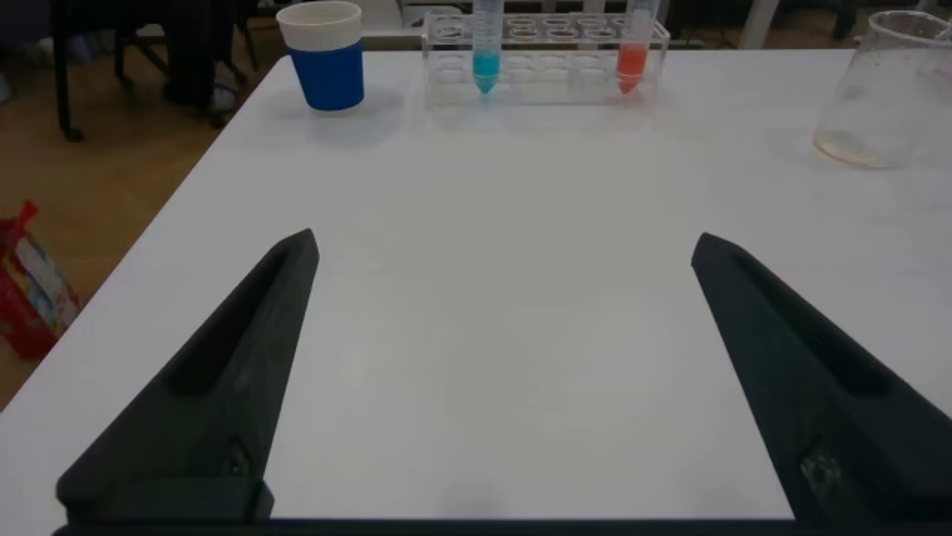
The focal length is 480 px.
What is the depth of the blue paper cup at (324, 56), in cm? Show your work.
Real span ~ 6.2 cm
Edge pixels: (292, 57), (360, 55)
Apparent span = sqrt((360 - 292)**2 + (57 - 55)**2) = 68 px
Distance from the camera = focal length * real span / apparent span = 480 * 6.2 / 68 = 43.8 cm
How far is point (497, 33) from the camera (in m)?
0.458
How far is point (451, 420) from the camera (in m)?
0.245
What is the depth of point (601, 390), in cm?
25.7
